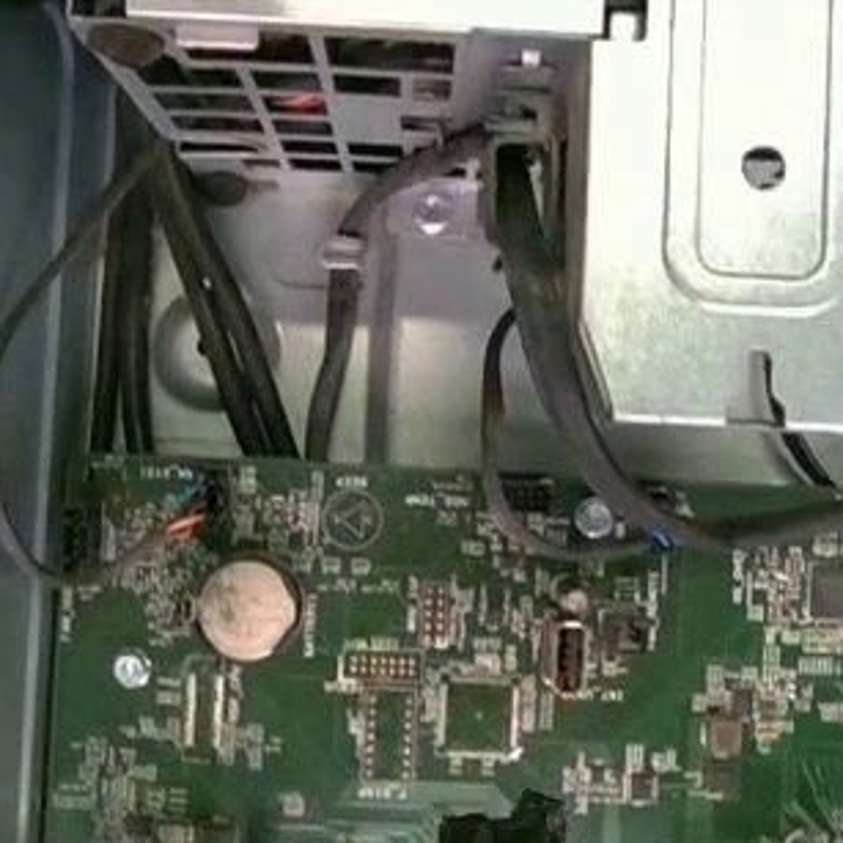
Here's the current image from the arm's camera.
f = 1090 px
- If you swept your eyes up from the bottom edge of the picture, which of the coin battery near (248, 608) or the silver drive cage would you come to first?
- The coin battery
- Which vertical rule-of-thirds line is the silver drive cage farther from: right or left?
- Left
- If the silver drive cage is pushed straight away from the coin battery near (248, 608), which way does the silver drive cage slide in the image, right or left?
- Right
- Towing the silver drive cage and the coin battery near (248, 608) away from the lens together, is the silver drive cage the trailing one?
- Yes
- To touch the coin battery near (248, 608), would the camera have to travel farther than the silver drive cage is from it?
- Yes
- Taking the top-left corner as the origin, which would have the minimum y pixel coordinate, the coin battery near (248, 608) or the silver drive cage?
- The silver drive cage
